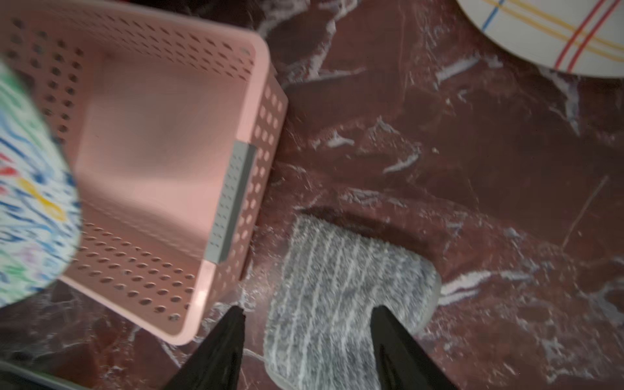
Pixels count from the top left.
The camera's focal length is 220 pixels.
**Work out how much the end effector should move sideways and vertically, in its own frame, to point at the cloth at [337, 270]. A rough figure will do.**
24mm right, 45mm down

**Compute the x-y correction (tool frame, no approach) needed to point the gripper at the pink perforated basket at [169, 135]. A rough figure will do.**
163mm left, 28mm up

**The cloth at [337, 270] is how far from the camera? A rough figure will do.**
roughly 179mm

